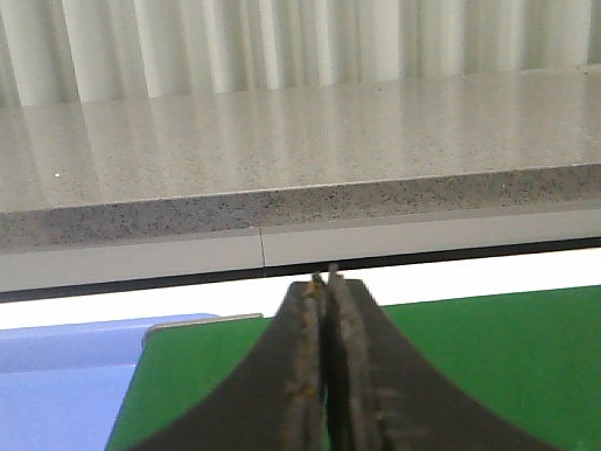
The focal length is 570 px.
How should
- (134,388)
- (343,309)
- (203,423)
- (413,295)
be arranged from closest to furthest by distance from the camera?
1. (203,423)
2. (343,309)
3. (134,388)
4. (413,295)

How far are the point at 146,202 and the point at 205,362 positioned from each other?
238mm

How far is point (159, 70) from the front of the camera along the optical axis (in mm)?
1032

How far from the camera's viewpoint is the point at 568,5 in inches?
39.07

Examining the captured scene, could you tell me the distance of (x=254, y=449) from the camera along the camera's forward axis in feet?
0.208

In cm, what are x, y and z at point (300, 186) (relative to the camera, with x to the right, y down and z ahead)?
(0.0, -3.8, 54.9)

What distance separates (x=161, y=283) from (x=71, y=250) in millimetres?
90

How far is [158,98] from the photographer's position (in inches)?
41.11

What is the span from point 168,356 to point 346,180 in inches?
10.19

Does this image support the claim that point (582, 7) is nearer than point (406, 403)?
No

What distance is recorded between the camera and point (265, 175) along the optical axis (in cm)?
58.6

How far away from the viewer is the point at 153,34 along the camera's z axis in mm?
1010

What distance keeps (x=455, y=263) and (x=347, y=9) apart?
23.87 inches

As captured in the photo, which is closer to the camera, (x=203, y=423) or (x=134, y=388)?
(x=203, y=423)

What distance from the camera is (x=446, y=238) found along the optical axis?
0.581 m

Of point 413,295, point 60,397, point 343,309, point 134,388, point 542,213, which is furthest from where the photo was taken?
point 542,213

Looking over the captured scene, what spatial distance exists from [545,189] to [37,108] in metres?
0.881

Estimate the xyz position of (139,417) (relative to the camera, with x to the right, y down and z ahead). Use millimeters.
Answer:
(-85, 101, 316)

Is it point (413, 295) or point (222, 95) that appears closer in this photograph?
point (413, 295)

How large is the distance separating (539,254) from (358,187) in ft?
0.642

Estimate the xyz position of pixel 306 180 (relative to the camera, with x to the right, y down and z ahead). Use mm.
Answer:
(6, -44, 561)

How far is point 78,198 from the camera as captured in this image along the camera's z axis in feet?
1.863

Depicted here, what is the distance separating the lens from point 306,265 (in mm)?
587
